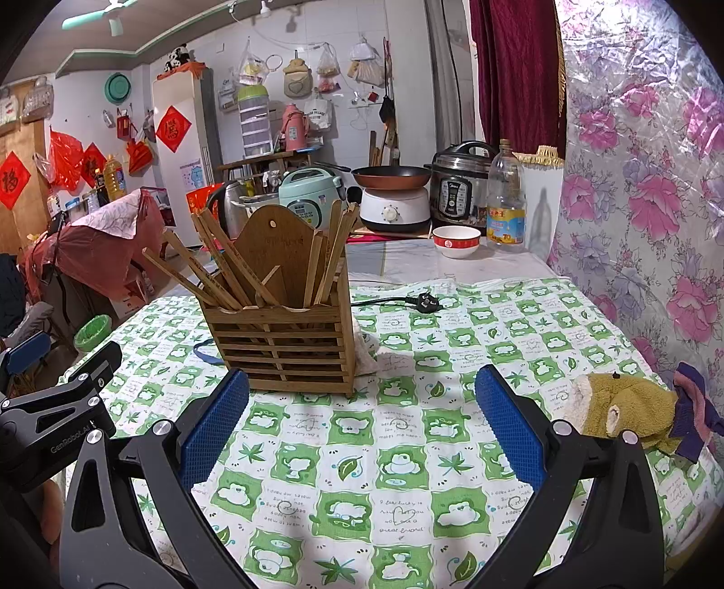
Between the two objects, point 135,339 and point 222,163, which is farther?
point 222,163

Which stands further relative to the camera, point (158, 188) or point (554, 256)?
point (158, 188)

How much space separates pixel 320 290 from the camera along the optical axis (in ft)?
0.754

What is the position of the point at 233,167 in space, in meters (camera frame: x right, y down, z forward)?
(-1.036, -0.987, 1.914)

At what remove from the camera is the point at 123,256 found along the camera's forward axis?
123.4cm

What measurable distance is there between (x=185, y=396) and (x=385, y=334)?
0.938 ft

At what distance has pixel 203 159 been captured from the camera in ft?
6.209

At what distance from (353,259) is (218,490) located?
1.938ft

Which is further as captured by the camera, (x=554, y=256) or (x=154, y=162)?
(x=154, y=162)

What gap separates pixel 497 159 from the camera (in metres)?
0.591

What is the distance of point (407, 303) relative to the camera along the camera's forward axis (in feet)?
1.479

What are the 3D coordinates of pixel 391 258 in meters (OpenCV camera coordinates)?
(0.072, -0.079, 0.684)

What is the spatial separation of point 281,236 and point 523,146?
809 mm

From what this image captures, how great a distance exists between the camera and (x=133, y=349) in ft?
1.214

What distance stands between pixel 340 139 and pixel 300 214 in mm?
1664

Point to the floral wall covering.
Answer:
(656, 181)

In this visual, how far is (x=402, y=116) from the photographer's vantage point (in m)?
1.824

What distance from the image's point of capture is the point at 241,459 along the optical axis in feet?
0.692
